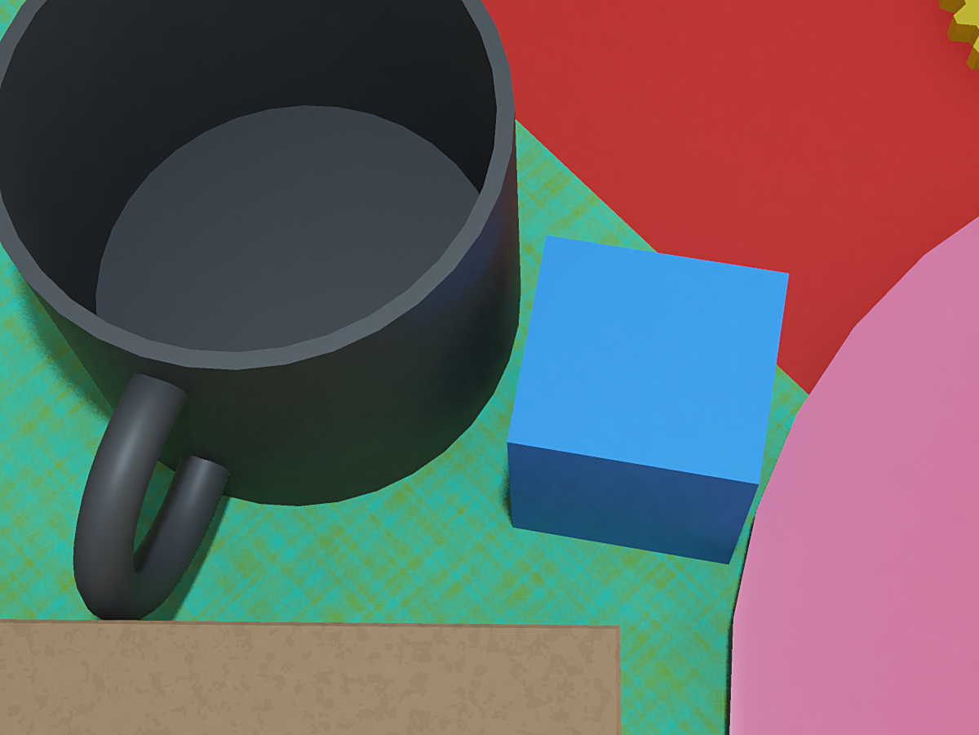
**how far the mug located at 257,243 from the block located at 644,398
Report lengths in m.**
0.106 m.

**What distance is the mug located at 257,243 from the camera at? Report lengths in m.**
0.384 m.

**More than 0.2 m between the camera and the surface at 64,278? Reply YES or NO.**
YES.

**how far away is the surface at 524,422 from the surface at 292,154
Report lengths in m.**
0.105 m.

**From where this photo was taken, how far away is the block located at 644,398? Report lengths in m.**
0.316 m.

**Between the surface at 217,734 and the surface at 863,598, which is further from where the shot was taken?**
The surface at 863,598.

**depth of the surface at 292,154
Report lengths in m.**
0.391 m.

